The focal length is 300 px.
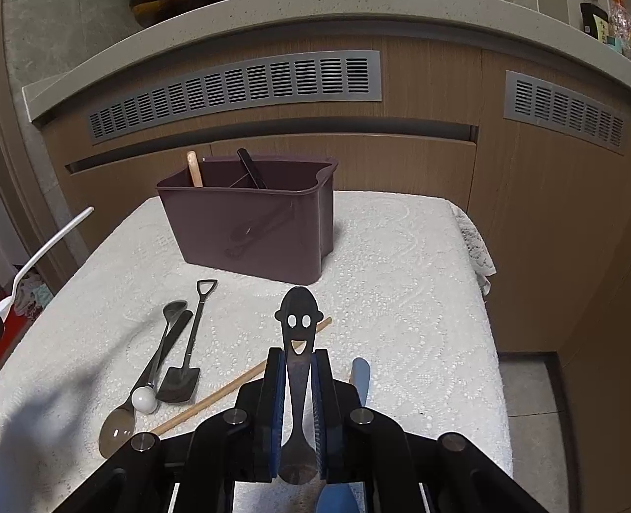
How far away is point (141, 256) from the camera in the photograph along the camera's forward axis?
37.4 cm

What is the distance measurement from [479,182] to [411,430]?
40.7 cm

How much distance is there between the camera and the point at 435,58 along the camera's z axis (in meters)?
0.339

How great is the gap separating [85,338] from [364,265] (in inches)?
12.88

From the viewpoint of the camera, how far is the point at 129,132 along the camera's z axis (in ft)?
1.572

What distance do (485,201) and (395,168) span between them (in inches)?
6.62

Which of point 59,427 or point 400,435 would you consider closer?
point 400,435

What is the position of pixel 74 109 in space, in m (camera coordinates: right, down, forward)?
(-0.519, -0.340, 0.450)

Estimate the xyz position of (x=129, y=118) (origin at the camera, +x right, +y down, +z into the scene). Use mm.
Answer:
(-350, -275, 460)

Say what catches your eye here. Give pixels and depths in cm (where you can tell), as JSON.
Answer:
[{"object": "smiley-faced dark spoon", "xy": [299, 338]}, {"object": "brown caddy", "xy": [251, 225], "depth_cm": 28.2}]

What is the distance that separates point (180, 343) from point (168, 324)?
0.031 m

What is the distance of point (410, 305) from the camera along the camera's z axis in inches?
10.84

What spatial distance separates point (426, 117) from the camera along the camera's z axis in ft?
1.300

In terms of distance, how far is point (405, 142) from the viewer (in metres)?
0.427

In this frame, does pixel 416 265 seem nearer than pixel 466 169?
Yes

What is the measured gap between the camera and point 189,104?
0.438 meters

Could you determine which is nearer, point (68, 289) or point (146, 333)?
point (146, 333)

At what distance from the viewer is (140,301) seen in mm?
301
